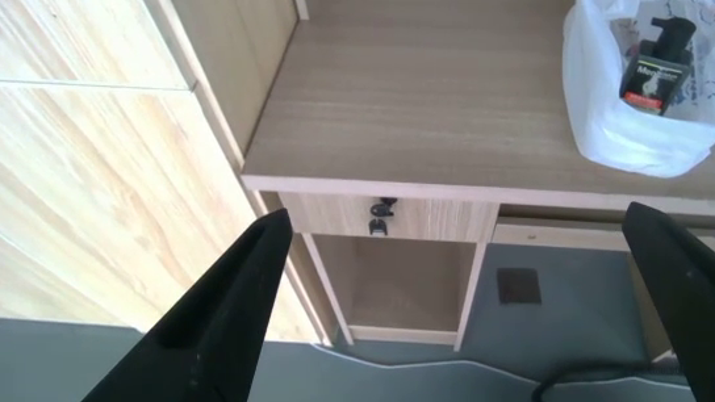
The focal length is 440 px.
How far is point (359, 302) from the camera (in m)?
1.08
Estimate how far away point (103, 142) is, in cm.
50.4
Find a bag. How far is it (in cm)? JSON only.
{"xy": [649, 145], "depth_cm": 46.8}
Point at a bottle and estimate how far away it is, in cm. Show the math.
Pixel: (659, 68)
Edges: (639, 52), (686, 76)
Span in the image = sqrt((686 - 639)**2 + (76 - 52)**2) = 53 px
Actual span ~ 6.0 cm
Distance from the camera = focal length * actual span / span in the image = 440 * 6.0 / 53 = 49.8 cm
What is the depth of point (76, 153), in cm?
52.3
